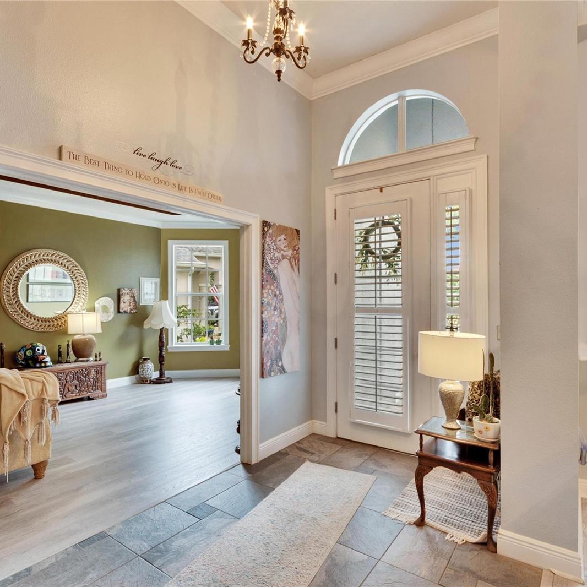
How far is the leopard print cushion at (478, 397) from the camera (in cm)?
257.8
